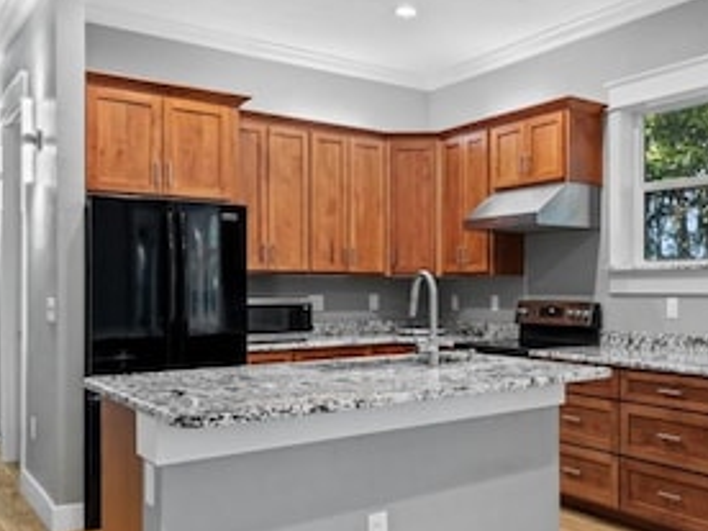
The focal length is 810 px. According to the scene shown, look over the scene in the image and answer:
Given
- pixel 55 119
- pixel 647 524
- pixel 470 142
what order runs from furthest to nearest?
pixel 470 142 → pixel 55 119 → pixel 647 524

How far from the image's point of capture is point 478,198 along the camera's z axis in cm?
557

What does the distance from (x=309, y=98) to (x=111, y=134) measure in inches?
67.0

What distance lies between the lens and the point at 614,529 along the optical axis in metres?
3.93

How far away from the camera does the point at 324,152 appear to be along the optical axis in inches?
232

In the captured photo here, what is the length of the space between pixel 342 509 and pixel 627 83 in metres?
3.21

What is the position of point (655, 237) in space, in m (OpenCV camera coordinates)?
(1.85, -0.18, 4.69)

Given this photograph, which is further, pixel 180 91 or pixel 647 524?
pixel 180 91

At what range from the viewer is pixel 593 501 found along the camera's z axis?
411 cm

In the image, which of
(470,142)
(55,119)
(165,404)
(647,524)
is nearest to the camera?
(165,404)

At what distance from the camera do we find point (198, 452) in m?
2.42

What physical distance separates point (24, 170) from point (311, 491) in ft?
10.9

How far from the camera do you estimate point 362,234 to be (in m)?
6.01

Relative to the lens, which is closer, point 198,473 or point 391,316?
point 198,473

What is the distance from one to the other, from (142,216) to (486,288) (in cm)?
255

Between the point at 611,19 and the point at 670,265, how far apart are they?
1574 mm

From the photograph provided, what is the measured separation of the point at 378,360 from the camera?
11.6ft

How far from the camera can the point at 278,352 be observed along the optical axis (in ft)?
17.3

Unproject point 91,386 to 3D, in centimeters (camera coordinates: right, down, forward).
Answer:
(-85, 41, 292)

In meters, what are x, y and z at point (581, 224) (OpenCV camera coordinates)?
(1.41, -0.26, 4.83)

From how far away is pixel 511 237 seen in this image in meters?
5.55

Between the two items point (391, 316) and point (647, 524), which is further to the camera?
point (391, 316)

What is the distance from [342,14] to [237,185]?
1.27 m
